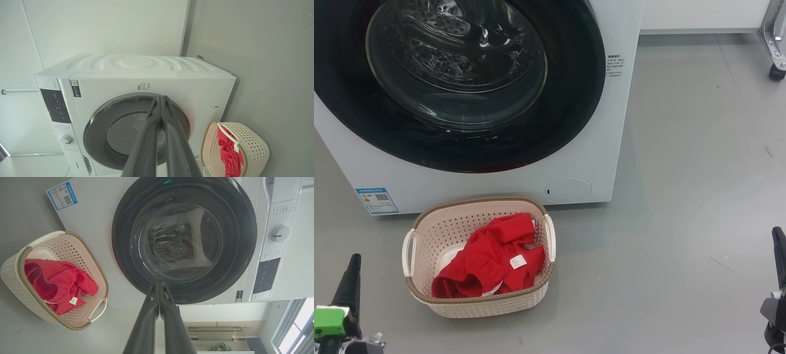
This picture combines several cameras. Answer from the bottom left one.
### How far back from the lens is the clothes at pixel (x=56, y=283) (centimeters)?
31.5 centimeters.

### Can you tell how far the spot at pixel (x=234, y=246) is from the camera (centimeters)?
34.0 centimeters.

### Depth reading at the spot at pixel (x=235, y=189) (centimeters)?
26.6 centimeters.

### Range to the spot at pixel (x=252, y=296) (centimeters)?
43.0 centimeters.

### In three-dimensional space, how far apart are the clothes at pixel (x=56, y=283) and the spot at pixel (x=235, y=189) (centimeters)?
49.6 centimeters.

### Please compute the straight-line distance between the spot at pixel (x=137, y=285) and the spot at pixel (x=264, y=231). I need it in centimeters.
41.7 centimeters.

